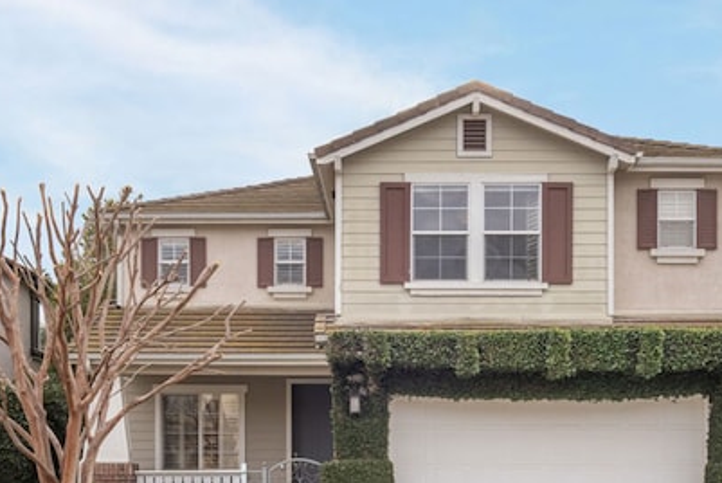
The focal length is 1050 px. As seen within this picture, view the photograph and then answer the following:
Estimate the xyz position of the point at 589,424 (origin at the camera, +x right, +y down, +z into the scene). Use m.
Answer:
(3.53, 2.82, 15.95)

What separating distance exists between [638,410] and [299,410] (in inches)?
252

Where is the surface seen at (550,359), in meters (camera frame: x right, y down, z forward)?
(2.75, 1.71, 15.09)

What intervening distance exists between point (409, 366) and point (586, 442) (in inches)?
121

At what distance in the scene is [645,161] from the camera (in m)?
16.4

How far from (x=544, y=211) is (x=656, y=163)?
2028mm

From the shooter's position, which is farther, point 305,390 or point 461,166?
point 305,390

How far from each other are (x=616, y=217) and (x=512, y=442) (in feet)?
13.0

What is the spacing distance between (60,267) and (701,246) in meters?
9.70

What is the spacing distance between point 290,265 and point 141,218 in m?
2.86

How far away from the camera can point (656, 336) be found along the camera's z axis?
591 inches

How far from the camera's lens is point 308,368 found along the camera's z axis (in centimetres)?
1796

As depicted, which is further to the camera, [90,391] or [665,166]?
[665,166]

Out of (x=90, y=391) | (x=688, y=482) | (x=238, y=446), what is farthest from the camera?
(x=238, y=446)

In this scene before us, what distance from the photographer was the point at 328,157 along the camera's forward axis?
1621 cm

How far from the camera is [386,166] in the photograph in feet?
53.7

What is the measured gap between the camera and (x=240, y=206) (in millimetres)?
20091

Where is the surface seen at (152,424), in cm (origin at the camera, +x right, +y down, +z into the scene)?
(-376, 330, 1898)

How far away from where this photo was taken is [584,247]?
16165 mm

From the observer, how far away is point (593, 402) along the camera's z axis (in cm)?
1589

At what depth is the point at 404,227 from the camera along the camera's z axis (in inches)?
638

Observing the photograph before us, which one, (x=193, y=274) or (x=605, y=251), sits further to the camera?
(x=193, y=274)

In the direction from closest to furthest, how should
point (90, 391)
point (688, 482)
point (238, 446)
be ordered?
point (90, 391) → point (688, 482) → point (238, 446)
